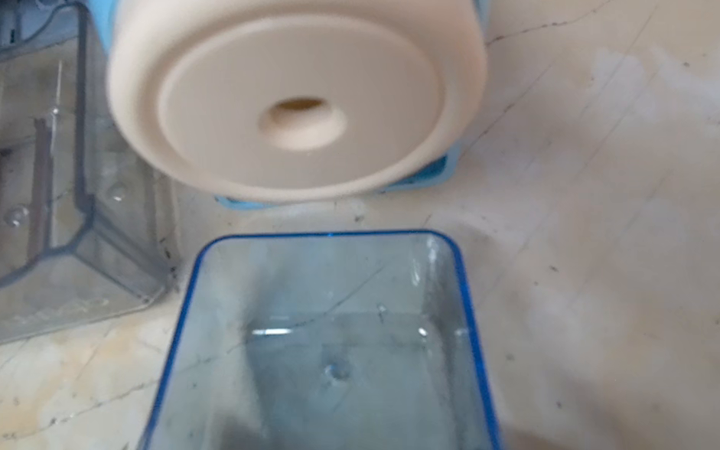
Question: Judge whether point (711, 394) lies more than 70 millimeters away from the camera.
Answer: yep

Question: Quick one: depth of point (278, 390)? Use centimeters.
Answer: 11.5

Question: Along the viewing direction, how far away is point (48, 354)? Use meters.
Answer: 0.121

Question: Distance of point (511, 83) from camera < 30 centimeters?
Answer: yep

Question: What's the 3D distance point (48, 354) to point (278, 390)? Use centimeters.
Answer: 5.9

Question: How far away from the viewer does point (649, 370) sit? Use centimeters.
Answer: 11.5

